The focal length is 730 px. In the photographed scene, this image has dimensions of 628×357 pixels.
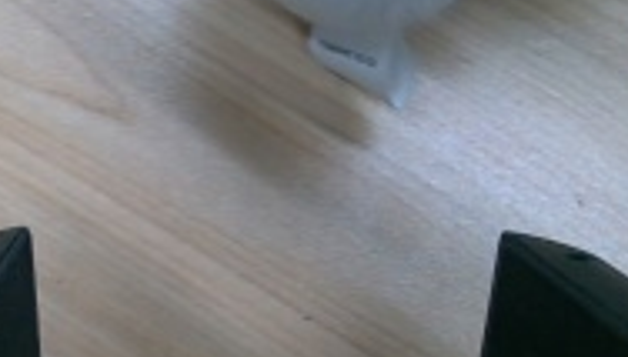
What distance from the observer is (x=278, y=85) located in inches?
5.14

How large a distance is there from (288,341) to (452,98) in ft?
0.169

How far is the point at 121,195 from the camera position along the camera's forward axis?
122 millimetres

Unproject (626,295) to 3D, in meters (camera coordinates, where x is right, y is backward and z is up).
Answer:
(0.033, -0.083, -0.013)

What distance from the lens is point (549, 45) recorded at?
13.9cm

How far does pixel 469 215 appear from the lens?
0.425ft

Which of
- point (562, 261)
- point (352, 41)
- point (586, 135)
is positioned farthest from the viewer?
point (586, 135)

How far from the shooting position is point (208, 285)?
12.0 cm

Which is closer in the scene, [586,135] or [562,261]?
[562,261]

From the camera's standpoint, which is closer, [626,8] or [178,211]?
[178,211]

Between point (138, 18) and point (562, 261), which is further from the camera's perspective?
point (138, 18)

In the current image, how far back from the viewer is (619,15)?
14.3 centimetres

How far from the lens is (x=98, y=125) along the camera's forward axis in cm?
12.4

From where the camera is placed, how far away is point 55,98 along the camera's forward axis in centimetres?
12.4

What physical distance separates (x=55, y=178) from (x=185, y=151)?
2.3cm

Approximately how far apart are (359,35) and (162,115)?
38 millimetres

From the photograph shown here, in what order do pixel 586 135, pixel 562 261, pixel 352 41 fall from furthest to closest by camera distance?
pixel 586 135 → pixel 352 41 → pixel 562 261

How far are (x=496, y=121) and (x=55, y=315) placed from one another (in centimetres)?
8.3

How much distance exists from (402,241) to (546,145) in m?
0.031

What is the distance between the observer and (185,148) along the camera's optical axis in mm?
125

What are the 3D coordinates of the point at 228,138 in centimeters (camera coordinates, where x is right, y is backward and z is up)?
(-1.5, -12.7, 0.7)

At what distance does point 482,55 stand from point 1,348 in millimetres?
97

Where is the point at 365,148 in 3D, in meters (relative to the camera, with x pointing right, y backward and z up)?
(0.008, -0.130, 0.005)
